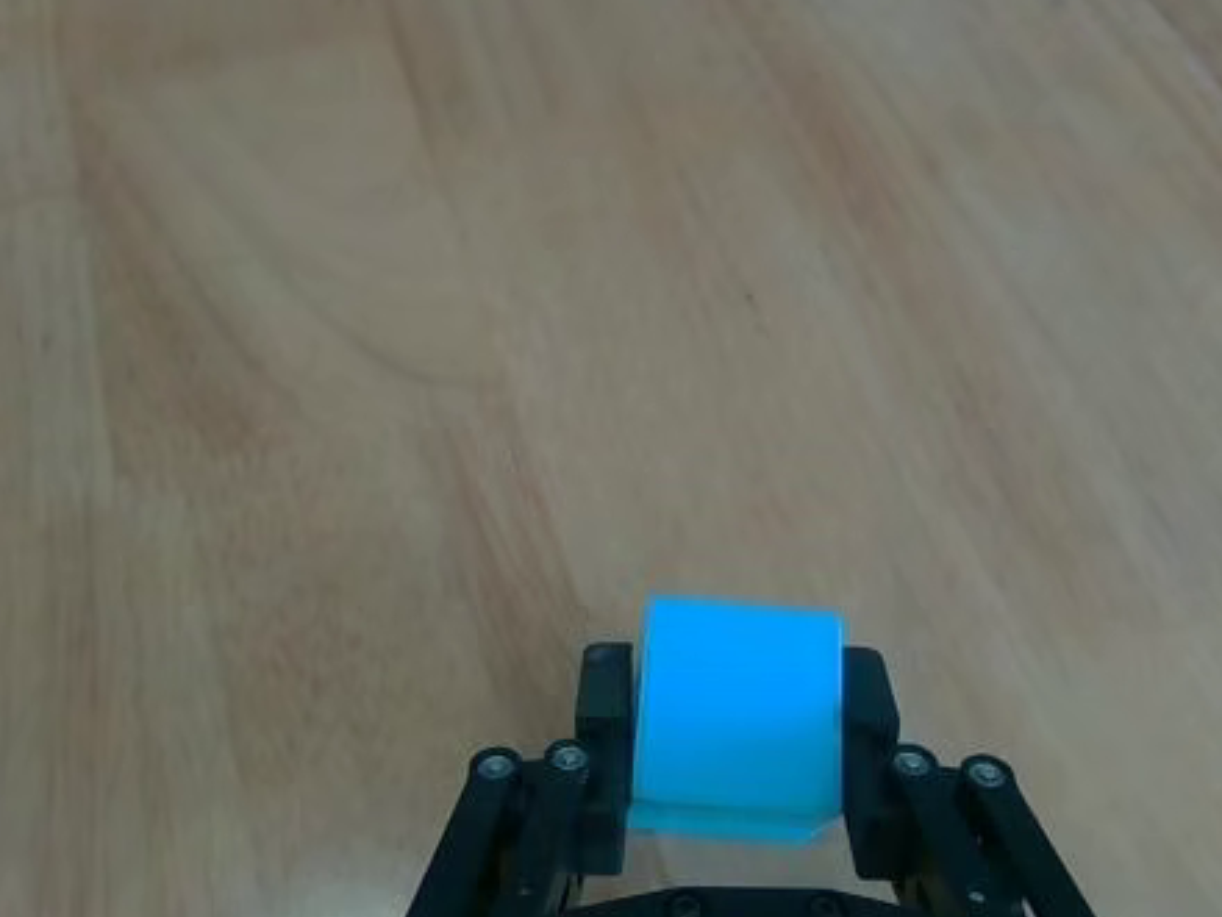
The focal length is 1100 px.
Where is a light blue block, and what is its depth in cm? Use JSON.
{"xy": [740, 690], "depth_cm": 16.0}
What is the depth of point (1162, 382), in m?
0.23
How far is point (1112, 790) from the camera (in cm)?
19.0
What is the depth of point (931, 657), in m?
0.20
